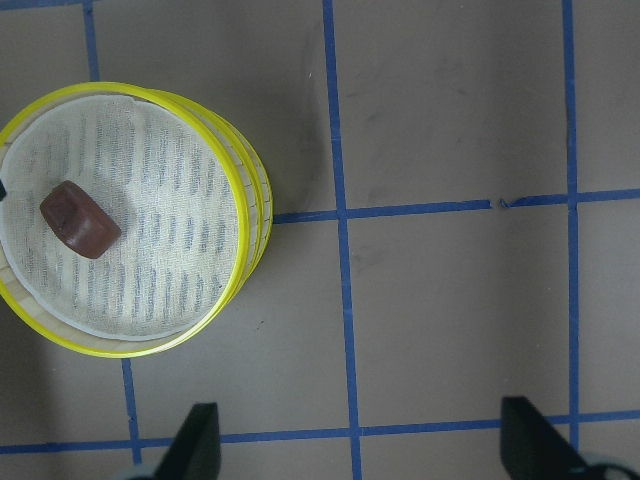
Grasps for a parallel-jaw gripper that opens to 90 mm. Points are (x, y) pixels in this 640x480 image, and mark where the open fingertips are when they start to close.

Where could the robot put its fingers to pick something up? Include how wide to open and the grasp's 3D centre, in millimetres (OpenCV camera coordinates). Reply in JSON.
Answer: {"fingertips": [[80, 266], [98, 168]], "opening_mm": 87, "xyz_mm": [-199, -15, 388]}

